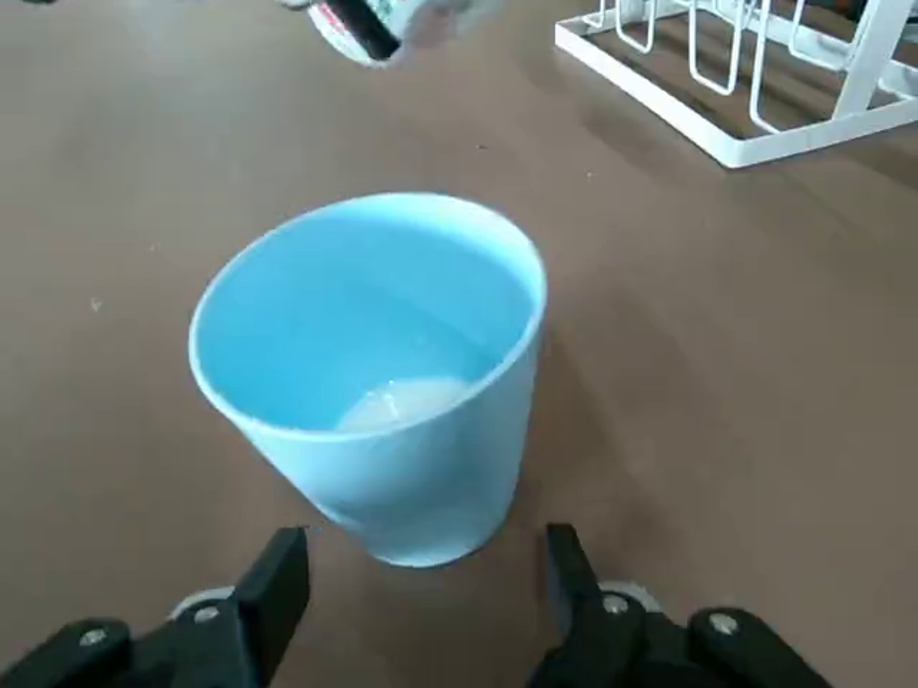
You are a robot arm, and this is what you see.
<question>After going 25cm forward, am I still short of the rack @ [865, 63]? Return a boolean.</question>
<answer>false</answer>
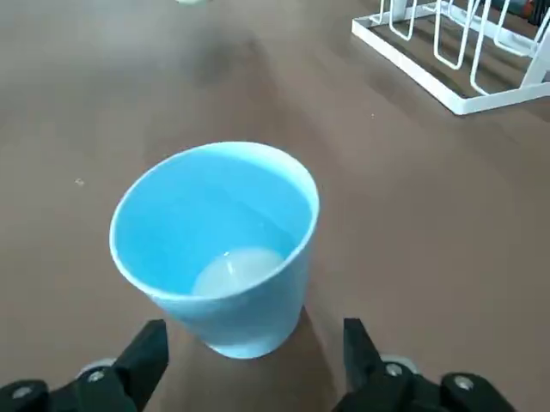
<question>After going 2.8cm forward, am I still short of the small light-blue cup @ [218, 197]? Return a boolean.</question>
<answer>false</answer>
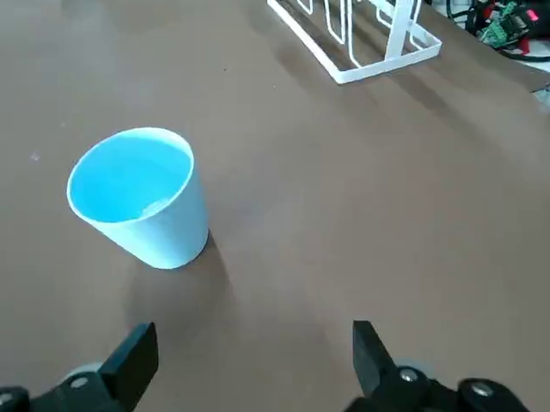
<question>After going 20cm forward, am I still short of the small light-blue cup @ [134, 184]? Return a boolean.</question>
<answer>false</answer>
